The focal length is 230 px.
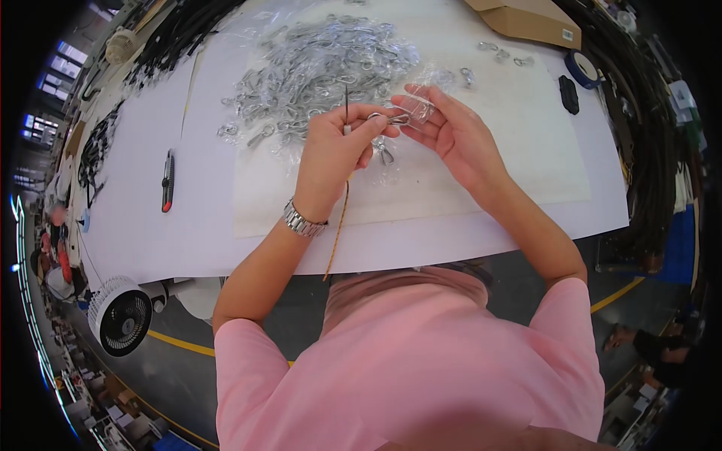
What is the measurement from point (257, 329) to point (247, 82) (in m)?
0.47

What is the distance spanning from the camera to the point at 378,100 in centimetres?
34.7

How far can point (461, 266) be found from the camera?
18.57 inches

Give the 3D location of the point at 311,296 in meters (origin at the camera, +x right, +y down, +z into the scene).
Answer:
(-0.273, 0.353, 1.094)

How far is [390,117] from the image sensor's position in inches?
10.70

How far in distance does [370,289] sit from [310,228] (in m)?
0.23

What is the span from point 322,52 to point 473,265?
513mm

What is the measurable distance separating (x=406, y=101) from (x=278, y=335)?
1230mm

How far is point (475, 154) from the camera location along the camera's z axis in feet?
0.77

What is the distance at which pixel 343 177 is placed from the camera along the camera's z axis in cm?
25.4

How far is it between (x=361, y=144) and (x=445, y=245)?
0.20m

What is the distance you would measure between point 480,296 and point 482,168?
0.34 metres

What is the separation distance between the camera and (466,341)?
226 millimetres

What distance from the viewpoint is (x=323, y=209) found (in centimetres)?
26.0

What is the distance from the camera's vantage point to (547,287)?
0.966ft

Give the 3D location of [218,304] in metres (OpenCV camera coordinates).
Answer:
(-0.229, 0.120, 0.289)

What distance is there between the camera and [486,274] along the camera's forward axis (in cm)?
47.0

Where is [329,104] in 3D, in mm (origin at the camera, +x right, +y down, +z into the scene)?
(-58, -190, 321)
